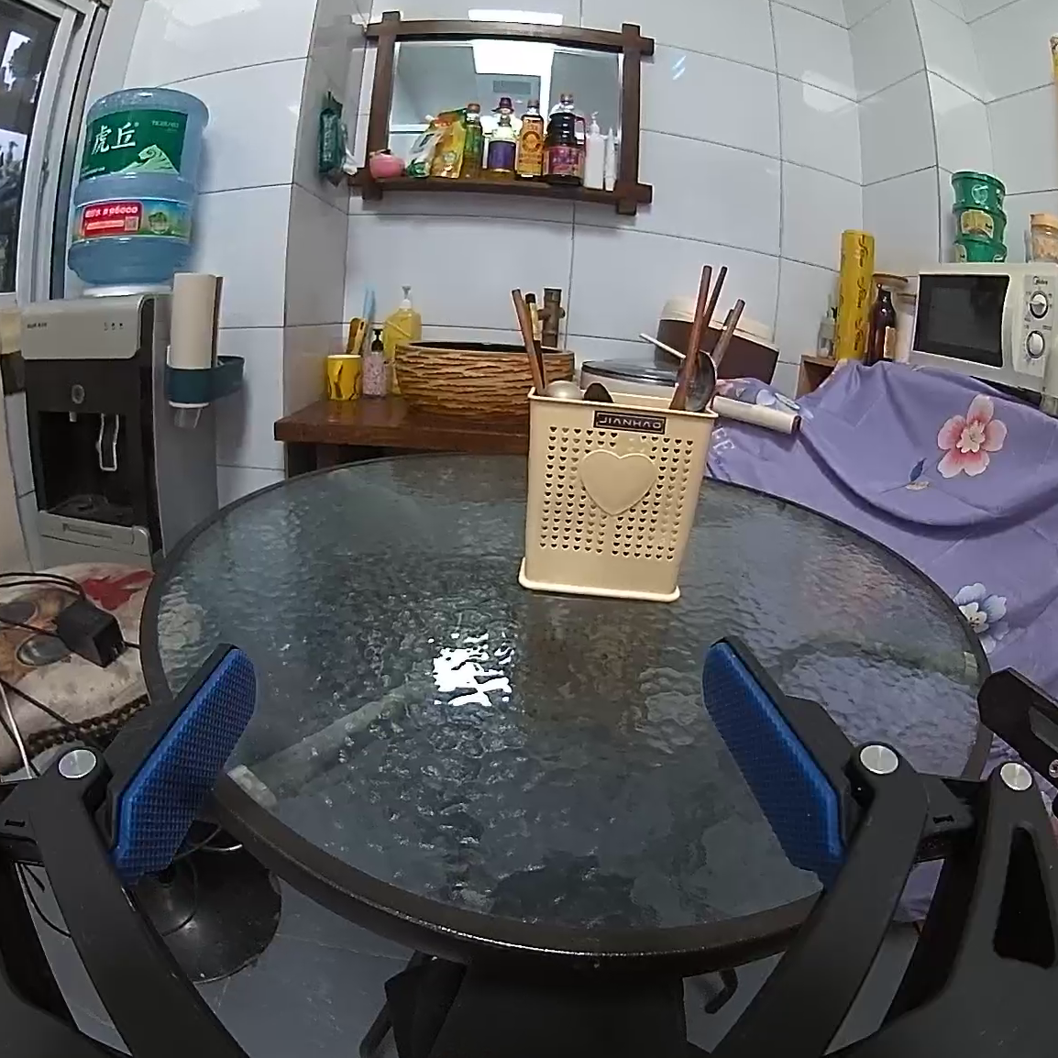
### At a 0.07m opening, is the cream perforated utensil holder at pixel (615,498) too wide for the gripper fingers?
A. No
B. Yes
B

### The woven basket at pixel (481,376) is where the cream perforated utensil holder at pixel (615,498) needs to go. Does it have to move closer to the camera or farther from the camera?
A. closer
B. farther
B

